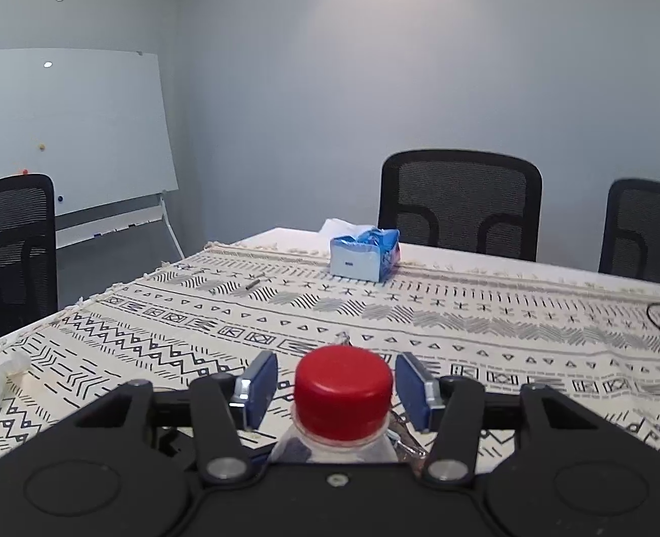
(1) How do the red cap @ (343, 391) and the spot at pixel (149, 318) compare, which is closer to the camera?
Options: the red cap @ (343, 391) | the spot at pixel (149, 318)
Solution: the red cap @ (343, 391)
(2) dist the red cap @ (343, 391) to the spot at pixel (223, 177)?
Options: 3.38 m | 2.18 m | 5.24 m | 1.41 m
Solution: 2.18 m
(3) depth of the spot at pixel (459, 68)
Options: 1.44 m | 0.71 m
Solution: 1.44 m
(4) Is it the spot at pixel (271, 182) or the spot at pixel (100, 195) that's farther from the camera?
Options: the spot at pixel (100, 195) | the spot at pixel (271, 182)
Solution: the spot at pixel (271, 182)
(5) Measure how far the spot at pixel (459, 68) and the spot at pixel (588, 161) are from each other.
Options: 1.23 m | 0.70 m
Solution: 0.70 m
